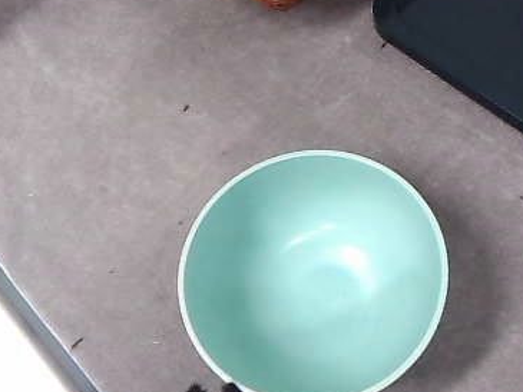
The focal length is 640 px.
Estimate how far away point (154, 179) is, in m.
0.39
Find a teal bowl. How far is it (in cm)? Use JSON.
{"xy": [314, 276], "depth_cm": 33.8}
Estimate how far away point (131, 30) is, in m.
0.44
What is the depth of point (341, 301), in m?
0.33
